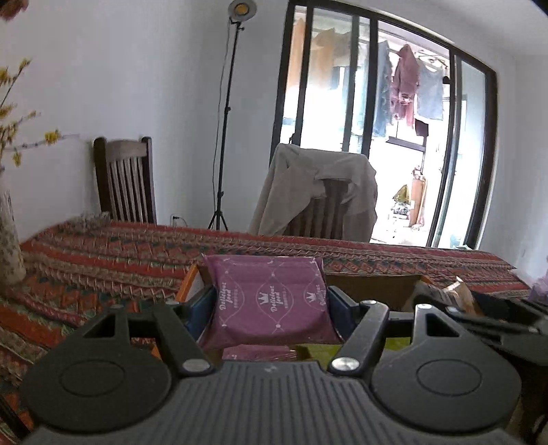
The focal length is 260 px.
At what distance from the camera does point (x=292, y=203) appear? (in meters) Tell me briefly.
1.17 metres.
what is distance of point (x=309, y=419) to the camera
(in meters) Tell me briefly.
0.04 metres.
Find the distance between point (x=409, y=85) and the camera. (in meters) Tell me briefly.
Around 2.22 metres.
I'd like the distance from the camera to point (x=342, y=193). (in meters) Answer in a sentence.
Point (x=342, y=193) sits about 1.16 metres away.
